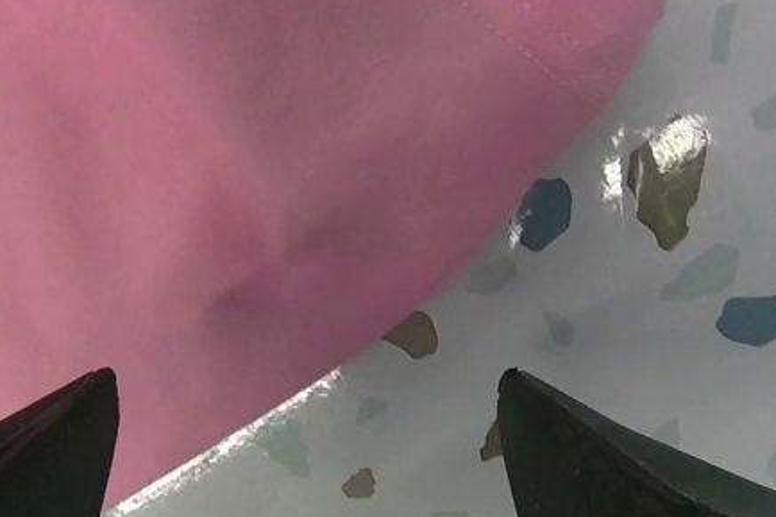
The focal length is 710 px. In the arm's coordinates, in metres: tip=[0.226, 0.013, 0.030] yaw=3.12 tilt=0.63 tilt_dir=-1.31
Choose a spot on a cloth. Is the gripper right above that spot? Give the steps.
Cloth: pixel (168, 126)
Going straight down, the gripper lands at: (325, 357)
Gap right in the image ~ -0.036 m
Gap up in the image ~ 0.054 m
Image right, in the arm's axes = (cos(yaw), sin(yaw)) = (cos(3.12), sin(3.12)) = (-1.000, 0.022)
Image up, in the arm's axes = (-sin(yaw), cos(yaw)) = (-0.022, -1.000)
Move = gap right * image right + gap up * image up = -0.036 * (-1.000, 0.022) + 0.054 * (-0.022, -1.000) = (0.035, -0.055) m
Target = tip + move = (0.226, 0.013) + (0.035, -0.055) = (0.261, -0.042) m
Length of the move = sqrt(0.035**2 + (-0.055)**2) = 0.065 m
Lined up (within 0.02 m)? 0.065 >= 0.02, so no
